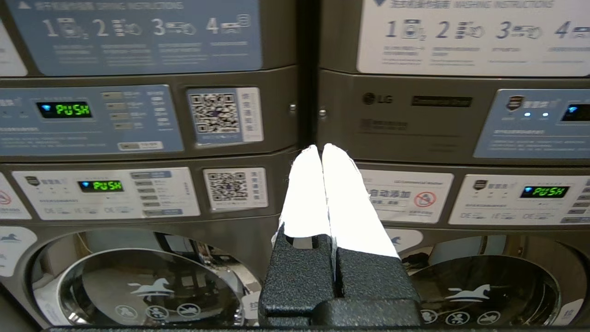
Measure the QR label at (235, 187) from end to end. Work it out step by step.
Physical span ≈ 9.9 cm
Endpoints: (207, 189), (266, 186)
Apparent span = √((266 - 207)² + (189 - 186)²) = 59 px
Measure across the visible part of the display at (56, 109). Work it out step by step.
Physical span ≈ 6.7 cm
Endpoints: (39, 110), (89, 109)
Apparent span = √((89 - 39)² + (110 - 109)²) = 50 px
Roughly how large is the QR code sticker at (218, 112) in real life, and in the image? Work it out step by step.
Physical span ≈ 6.4 cm
Endpoints: (192, 114), (237, 112)
Apparent span = √((237 - 192)² + (114 - 112)²) = 45 px
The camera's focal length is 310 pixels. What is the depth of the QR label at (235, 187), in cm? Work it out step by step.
Distance from the camera = focal length · physical span / apparent span = 310 · 9.9 / 59 = 52.0 cm
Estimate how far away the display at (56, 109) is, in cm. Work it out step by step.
Distance from the camera = focal length · physical span / apparent span = 310 · 6.7 / 50 = 41.5 cm
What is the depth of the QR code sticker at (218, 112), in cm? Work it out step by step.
Distance from the camera = focal length · physical span / apparent span = 310 · 6.4 / 45 = 44.1 cm
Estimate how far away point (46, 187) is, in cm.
49.1
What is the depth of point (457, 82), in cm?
38.3
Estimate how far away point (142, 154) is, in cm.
46.2
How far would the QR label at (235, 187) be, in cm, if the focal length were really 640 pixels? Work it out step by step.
Distance from the camera = focal length · physical span / apparent span = 640 · 9.9 / 59 = 107.4 cm
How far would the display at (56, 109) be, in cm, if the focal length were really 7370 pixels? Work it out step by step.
Distance from the camera = focal length · physical span / apparent span = 7370 · 6.7 / 50 = 987.6 cm
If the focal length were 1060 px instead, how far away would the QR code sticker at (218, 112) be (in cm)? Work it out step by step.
Distance from the camera = focal length · physical span / apparent span = 1060 · 6.4 / 45 = 150.8 cm
